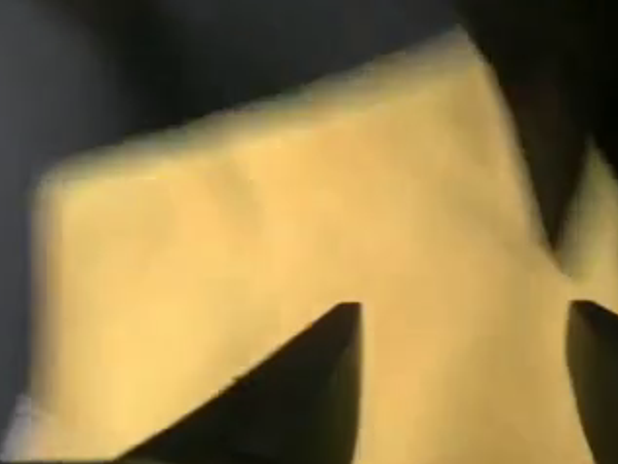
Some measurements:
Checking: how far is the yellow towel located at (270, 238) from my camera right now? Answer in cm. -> Somewhere near 21.8 centimeters.
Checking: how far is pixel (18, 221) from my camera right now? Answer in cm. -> Somewhere near 28.3 centimeters.
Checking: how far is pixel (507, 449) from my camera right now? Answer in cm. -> Somewhere near 15.3 centimeters.
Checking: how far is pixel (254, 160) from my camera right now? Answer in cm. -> Somewhere near 23.9 centimeters.
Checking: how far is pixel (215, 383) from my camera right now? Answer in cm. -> Somewhere near 20.0 centimeters.
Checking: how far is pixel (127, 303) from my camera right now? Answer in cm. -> Somewhere near 23.2 centimeters.
